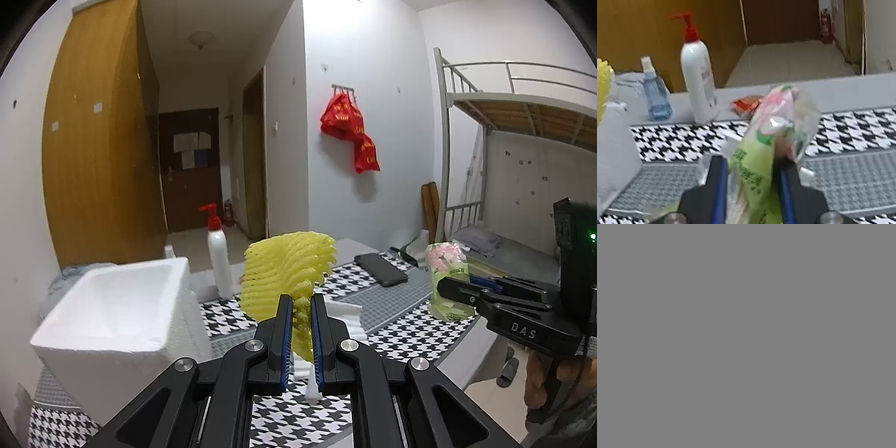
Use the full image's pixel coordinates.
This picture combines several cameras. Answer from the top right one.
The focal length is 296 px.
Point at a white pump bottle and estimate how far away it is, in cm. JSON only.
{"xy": [699, 84], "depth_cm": 50.0}
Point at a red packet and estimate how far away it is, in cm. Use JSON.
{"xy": [747, 104], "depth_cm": 53.3}
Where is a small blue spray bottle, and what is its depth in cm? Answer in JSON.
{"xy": [655, 96], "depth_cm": 55.6}
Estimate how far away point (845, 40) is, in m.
2.886
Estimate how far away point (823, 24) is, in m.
3.743
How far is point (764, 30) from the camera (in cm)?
403.7
